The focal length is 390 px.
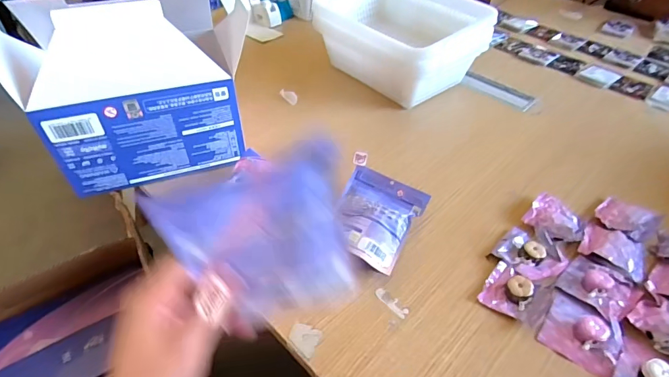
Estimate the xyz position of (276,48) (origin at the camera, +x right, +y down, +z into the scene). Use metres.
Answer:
(-0.157, -0.382, 1.068)

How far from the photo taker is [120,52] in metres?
0.552

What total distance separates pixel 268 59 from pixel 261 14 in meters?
0.246

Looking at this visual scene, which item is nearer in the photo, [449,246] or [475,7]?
[449,246]

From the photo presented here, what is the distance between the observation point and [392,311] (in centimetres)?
52.3

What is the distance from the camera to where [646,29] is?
1268 millimetres

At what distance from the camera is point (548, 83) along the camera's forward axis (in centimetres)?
96.8

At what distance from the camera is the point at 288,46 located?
1.078m

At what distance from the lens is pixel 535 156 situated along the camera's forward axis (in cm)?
77.4

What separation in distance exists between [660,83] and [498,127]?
1.746 feet

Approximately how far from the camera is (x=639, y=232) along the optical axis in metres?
0.606

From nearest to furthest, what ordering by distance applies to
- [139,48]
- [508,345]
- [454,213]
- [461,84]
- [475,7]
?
[508,345]
[139,48]
[454,213]
[475,7]
[461,84]

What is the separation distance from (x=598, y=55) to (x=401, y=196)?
34.93 inches

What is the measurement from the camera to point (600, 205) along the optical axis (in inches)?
25.85

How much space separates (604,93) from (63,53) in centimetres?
110.4

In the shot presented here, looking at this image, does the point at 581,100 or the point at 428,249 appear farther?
the point at 581,100

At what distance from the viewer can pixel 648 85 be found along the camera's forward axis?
3.288 feet

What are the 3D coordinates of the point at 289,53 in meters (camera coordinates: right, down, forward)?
(-0.120, -0.358, 1.042)

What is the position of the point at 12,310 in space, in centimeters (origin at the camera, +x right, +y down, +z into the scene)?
(-59.7, 22.5, 72.6)

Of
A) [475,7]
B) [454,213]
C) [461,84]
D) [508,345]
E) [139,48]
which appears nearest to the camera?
[508,345]

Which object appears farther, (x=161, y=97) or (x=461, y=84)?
(x=461, y=84)

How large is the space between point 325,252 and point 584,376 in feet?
1.220

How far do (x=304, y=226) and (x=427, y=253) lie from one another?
1.099 feet
